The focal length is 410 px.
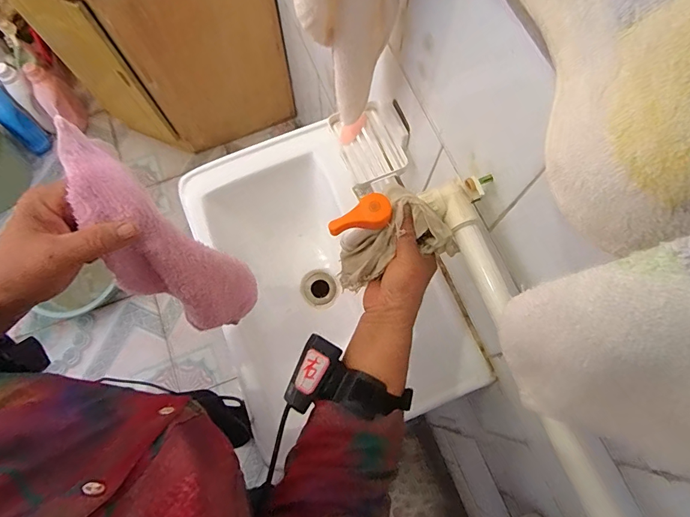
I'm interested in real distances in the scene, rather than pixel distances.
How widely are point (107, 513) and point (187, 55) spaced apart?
129.0 centimetres

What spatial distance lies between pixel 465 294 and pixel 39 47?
5.778 ft

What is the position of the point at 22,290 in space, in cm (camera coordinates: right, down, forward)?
(-22.7, 2.3, 29.0)

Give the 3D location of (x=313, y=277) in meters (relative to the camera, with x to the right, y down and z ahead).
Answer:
(-0.058, 0.036, 0.760)

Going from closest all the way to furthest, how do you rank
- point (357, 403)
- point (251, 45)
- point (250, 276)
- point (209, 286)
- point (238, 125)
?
point (357, 403), point (209, 286), point (250, 276), point (251, 45), point (238, 125)

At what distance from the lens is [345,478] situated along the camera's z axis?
1.130 feet

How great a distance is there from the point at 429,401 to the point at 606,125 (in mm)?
470

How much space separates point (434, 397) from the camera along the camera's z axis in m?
0.584

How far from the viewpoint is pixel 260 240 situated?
74.5 centimetres

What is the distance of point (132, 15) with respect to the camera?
3.500 ft

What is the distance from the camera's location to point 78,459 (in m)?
0.263

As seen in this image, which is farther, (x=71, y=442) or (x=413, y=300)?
(x=413, y=300)

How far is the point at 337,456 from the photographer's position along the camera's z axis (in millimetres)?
355

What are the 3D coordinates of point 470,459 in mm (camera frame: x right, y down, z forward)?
(323, 519, 1064)

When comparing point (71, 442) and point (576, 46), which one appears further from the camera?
point (71, 442)

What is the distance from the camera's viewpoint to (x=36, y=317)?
1.364 m

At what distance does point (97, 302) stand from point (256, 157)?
94.8cm

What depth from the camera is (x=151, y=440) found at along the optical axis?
30.8 centimetres

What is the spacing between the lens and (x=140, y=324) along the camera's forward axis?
1384 mm

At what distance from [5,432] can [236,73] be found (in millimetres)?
1308

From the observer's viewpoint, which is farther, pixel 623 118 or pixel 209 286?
pixel 209 286

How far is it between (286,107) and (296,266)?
897mm

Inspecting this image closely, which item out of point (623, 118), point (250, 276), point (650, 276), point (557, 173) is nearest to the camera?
point (650, 276)
